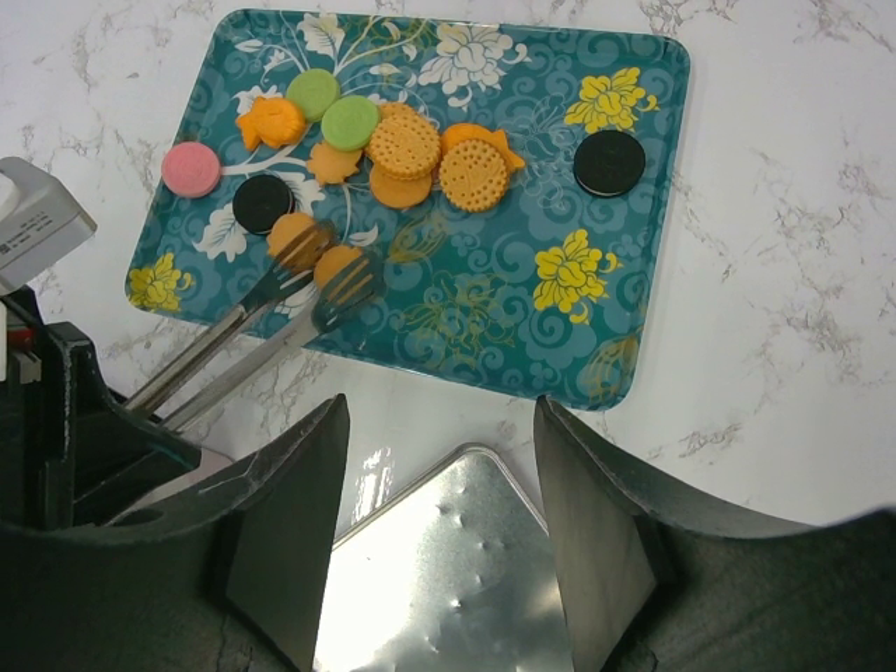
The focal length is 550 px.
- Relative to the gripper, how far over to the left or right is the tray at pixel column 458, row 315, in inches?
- Right by 0.5 in
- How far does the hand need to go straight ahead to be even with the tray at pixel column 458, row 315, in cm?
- 17.2 cm
